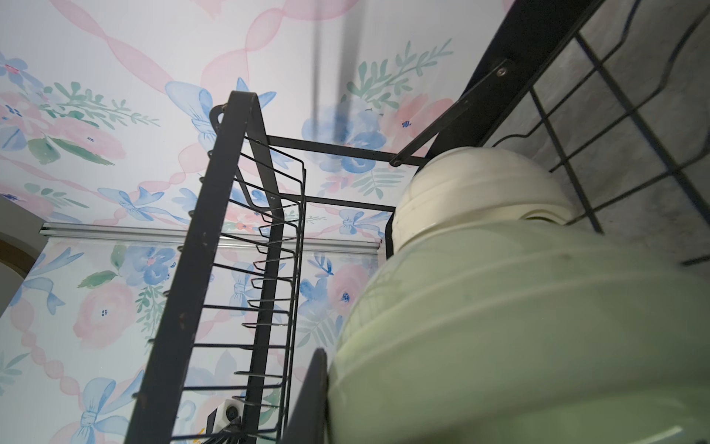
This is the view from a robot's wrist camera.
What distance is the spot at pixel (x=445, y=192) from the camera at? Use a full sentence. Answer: Looking through the camera, the spot at pixel (x=445, y=192) is about 0.16 m away.
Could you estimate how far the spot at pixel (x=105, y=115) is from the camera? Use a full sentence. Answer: The range from the camera to the spot at pixel (x=105, y=115) is 0.38 m.
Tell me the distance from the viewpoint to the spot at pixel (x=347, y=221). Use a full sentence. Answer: The picture puts the spot at pixel (x=347, y=221) at a depth of 0.63 m.
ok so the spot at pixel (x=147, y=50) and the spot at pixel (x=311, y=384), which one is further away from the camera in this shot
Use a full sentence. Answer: Between the spot at pixel (x=147, y=50) and the spot at pixel (x=311, y=384), the one lying at greater depth is the spot at pixel (x=147, y=50).
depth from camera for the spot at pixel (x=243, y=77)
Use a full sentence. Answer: From the lens, the spot at pixel (x=243, y=77) is about 0.32 m away.
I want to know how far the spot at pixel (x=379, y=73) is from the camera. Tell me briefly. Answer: The spot at pixel (x=379, y=73) sits 0.30 m from the camera.
